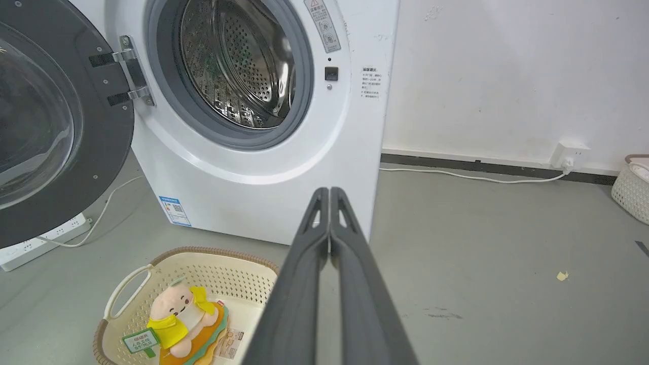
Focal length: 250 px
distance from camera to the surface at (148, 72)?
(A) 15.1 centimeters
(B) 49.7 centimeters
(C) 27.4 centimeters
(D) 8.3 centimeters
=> B
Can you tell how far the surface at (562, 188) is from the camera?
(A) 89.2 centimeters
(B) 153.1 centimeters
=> A
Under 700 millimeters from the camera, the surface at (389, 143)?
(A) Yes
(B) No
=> B
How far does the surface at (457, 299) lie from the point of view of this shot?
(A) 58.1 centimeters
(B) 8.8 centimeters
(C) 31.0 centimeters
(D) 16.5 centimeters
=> A
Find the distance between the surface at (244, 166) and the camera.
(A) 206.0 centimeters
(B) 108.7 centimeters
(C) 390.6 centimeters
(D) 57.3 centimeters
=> D
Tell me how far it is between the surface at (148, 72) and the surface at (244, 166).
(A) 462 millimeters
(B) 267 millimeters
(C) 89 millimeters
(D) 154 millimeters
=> B
